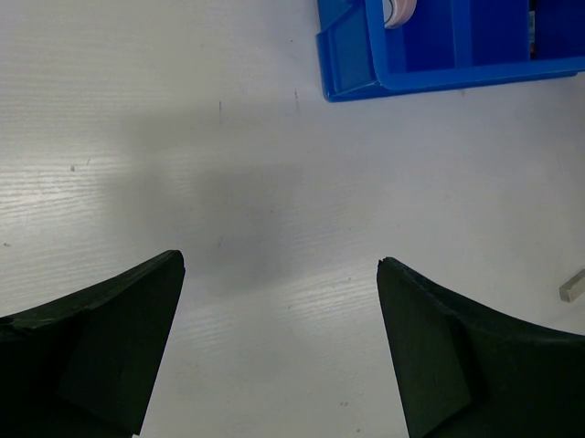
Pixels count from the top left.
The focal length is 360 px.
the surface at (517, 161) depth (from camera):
40.3 cm
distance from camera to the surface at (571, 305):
48.3 cm
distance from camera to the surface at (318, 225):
31.8 cm
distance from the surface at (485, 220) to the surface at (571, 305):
21.9 cm
